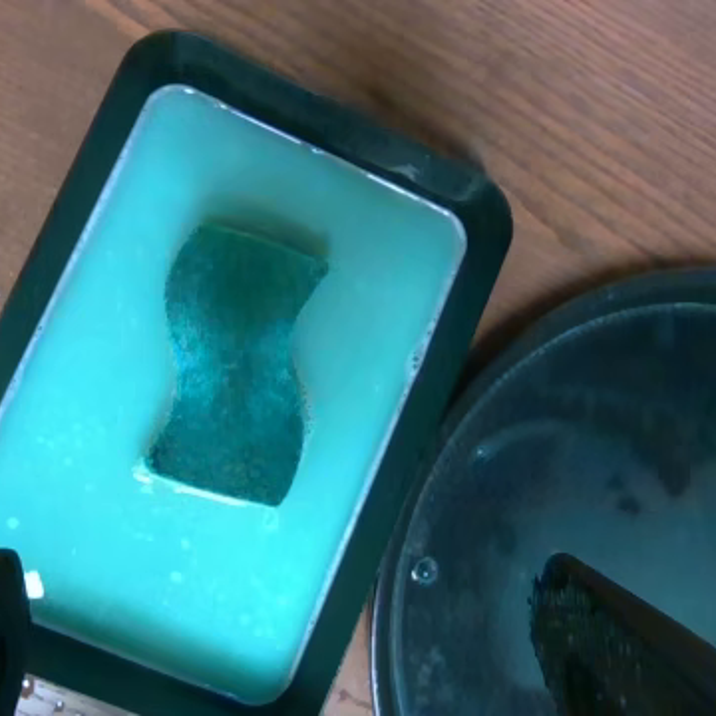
Input: which way do i move the gripper sideways to line up with the black tray at (591, 464)? Return JSON.
Output: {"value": "right"}
Input: Which horizontal direction does the black tray at (591, 464) take toward the dark green sponge in this image, right or left? Return JSON.
Output: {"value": "left"}
Input: Picture-wise, does getting the dark green sponge to the black tray at (591, 464) require moving it down or up? Return JSON.
Output: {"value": "down"}
